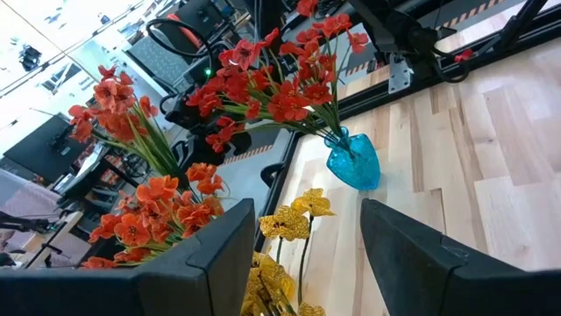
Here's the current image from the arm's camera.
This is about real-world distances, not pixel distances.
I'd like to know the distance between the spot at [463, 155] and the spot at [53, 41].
About 601.2 centimeters.
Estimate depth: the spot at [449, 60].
About 60.9 centimeters.
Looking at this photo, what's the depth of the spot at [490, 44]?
About 54.5 centimeters.
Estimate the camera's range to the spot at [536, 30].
About 50.9 centimeters.
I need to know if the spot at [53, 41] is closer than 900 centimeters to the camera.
Yes.
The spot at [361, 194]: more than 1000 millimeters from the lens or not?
No.
